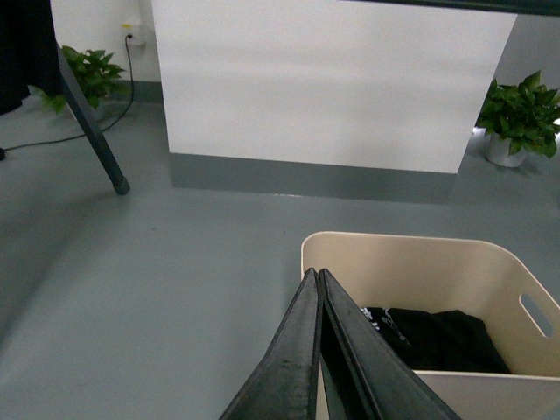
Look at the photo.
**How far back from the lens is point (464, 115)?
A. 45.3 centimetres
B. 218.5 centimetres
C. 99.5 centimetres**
C.

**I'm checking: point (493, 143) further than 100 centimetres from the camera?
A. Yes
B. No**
A.

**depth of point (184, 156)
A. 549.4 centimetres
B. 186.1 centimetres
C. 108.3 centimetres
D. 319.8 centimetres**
C.

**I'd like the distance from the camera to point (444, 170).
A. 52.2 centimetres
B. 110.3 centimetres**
B.

